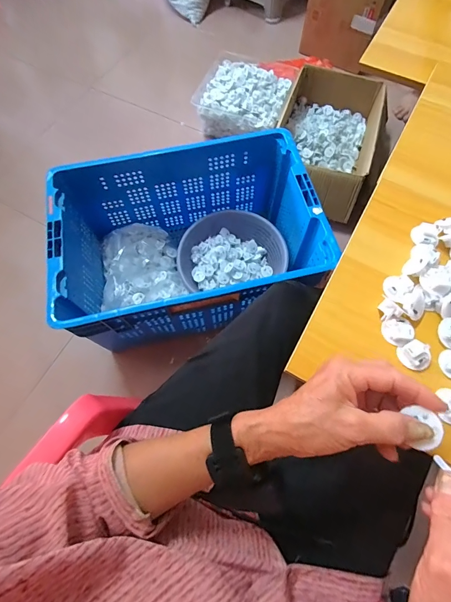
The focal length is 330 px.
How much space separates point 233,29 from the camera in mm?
1496

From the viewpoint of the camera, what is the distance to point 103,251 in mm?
927

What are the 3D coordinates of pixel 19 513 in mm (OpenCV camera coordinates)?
(-160, 164, 272)

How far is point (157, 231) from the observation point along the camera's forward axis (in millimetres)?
979

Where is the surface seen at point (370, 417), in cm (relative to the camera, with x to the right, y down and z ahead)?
(11.2, 8.9, 26.2)

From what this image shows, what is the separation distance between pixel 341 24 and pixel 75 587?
1.639m

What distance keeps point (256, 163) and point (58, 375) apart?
0.784m

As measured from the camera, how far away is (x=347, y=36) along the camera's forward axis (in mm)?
1189

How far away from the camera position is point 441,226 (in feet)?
1.317

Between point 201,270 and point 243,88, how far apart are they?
673 mm

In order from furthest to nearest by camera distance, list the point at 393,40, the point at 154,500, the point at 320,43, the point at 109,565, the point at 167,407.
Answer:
the point at 320,43, the point at 393,40, the point at 167,407, the point at 154,500, the point at 109,565

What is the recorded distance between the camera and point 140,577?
0.967 feet

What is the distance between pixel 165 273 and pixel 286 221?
1.175 feet

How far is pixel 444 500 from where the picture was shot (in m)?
0.242

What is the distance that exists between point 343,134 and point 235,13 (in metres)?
0.907

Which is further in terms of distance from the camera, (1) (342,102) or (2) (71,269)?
(1) (342,102)

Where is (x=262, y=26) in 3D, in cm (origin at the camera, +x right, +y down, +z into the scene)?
(17.6, -132.3, 150.8)

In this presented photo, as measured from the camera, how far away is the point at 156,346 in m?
0.944

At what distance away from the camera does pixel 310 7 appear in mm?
1192

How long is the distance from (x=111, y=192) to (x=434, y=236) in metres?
0.749

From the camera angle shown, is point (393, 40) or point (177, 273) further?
point (177, 273)

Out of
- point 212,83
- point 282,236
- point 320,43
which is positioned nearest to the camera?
point 282,236

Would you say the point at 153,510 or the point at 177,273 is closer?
the point at 153,510
